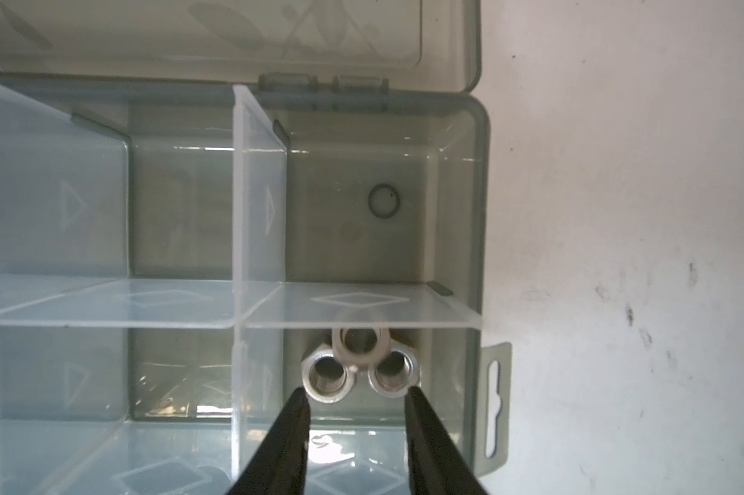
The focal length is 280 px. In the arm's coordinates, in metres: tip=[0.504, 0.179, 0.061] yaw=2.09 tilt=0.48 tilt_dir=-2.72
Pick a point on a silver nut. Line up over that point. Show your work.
Silver nut: pixel (329, 381)
Going straight down, the gripper lands at: (349, 371)
Gap right in the image ~ -0.009 m
Gap up in the image ~ -0.008 m
Image right, in the arm's axes = (cos(yaw), sin(yaw)) = (cos(2.09), sin(2.09)) = (-0.496, 0.868)
Image up, in the arm's axes = (-sin(yaw), cos(yaw)) = (-0.868, -0.496)
Move = gap right * image right + gap up * image up = -0.009 * (-0.496, 0.868) + (-0.008) * (-0.868, -0.496) = (0.011, -0.004) m
Goal = tip + move = (0.504, 0.179) + (0.011, -0.004) = (0.515, 0.175) m
Length of the move = sqrt(0.011**2 + (-0.004)**2) = 0.012 m
Lined up before moving (within 0.02 m)? 0.012 < 0.02, so yes
